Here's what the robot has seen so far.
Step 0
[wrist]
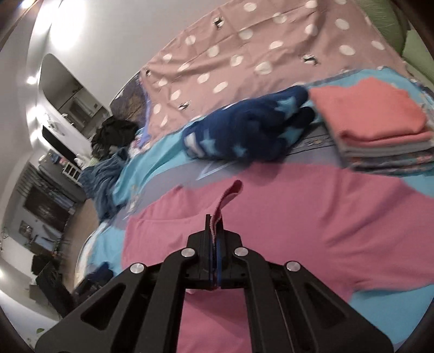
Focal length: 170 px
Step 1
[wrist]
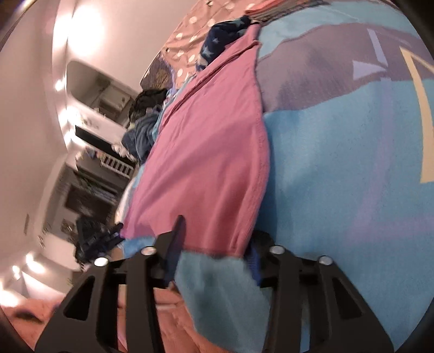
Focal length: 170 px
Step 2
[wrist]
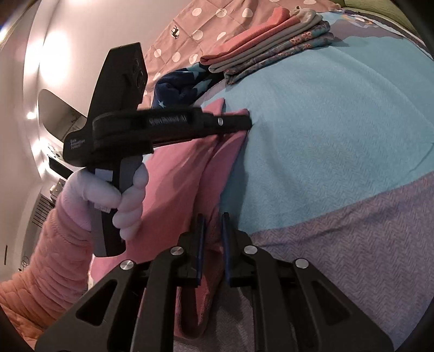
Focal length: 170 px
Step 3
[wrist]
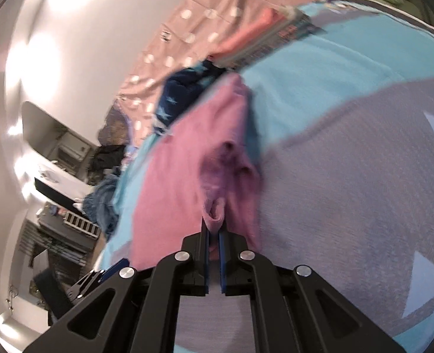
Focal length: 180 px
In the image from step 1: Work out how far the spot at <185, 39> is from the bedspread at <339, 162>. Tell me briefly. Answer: Close to 1420 mm.
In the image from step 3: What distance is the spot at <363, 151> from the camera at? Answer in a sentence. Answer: The spot at <363, 151> sits about 94 mm away.
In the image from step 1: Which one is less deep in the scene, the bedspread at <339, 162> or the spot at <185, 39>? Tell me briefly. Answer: The bedspread at <339, 162>, it seems.
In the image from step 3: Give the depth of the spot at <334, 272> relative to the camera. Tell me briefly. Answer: Close to 77 mm.
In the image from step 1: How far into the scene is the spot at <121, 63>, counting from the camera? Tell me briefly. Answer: Looks like 1377 mm.
